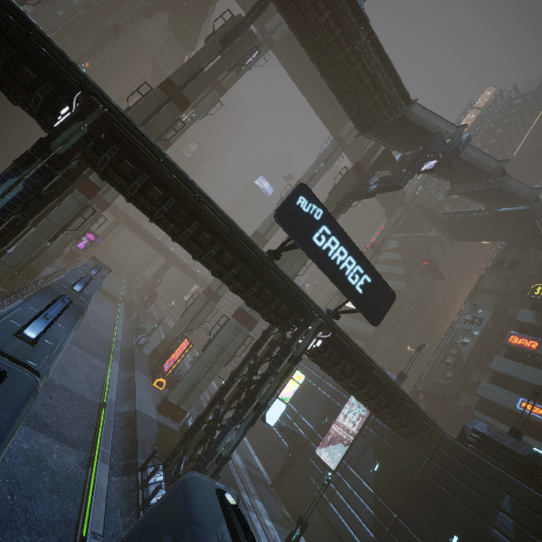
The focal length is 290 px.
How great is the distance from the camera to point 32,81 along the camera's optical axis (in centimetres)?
944

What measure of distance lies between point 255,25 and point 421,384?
50.9 meters

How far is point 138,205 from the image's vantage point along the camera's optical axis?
39.3 feet

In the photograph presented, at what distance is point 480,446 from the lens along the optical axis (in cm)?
1867

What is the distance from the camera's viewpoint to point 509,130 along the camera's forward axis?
55166mm

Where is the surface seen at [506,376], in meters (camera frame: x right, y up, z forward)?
(22.58, -10.17, 28.41)

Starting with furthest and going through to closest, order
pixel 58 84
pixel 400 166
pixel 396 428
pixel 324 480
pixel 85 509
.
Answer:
pixel 400 166, pixel 324 480, pixel 396 428, pixel 85 509, pixel 58 84

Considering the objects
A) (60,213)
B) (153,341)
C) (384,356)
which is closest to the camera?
(60,213)

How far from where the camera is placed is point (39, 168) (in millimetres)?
10068

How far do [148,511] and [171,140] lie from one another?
3106 centimetres

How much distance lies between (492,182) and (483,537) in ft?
95.7

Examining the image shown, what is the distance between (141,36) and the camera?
65321mm

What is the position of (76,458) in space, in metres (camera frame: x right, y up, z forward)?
(-9.75, -9.36, 14.52)

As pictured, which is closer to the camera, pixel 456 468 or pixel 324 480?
pixel 456 468

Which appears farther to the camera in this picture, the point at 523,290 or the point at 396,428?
the point at 523,290

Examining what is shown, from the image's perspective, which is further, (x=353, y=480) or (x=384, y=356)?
(x=384, y=356)

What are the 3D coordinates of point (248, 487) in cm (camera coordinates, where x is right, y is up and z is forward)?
(-176, -1649, 2241)

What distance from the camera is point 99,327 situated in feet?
108

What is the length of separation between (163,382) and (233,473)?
956 centimetres

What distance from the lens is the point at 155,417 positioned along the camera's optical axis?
842 inches

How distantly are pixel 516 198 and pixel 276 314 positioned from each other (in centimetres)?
3314

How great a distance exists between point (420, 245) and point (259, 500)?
147 ft

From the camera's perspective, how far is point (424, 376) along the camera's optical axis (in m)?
34.8
